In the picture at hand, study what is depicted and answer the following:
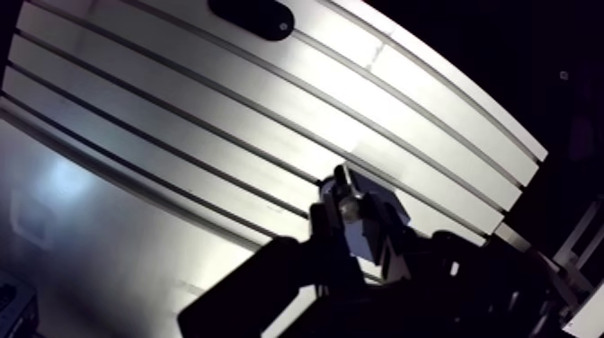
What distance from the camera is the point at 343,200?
17.4 cm

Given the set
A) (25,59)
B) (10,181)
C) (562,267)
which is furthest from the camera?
(562,267)

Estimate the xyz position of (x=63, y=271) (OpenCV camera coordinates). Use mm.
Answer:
(-394, 174, 491)

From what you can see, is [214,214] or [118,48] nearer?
[118,48]

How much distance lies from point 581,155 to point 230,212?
1275 mm

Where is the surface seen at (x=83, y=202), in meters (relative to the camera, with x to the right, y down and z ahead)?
(-0.300, 0.044, 0.438)

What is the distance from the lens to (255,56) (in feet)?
1.26

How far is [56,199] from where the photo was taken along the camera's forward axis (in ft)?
1.43

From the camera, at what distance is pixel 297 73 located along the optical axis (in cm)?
38.9

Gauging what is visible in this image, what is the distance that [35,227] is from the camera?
45.5cm

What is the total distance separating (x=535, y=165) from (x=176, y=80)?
21.07 inches

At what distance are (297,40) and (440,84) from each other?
0.19 meters

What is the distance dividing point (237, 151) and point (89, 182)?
0.22 m

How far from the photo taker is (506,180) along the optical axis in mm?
452

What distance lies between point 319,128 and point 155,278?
337mm

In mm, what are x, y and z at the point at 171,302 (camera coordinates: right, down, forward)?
(-192, 212, 513)

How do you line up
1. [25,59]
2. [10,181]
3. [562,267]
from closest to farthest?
[25,59] → [10,181] → [562,267]

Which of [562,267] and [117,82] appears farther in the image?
[562,267]

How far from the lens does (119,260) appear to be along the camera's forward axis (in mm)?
478

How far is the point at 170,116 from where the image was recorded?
406mm

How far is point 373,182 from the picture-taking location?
0.44 m

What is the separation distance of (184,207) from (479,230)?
0.46m

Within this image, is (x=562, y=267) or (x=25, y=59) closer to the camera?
(x=25, y=59)
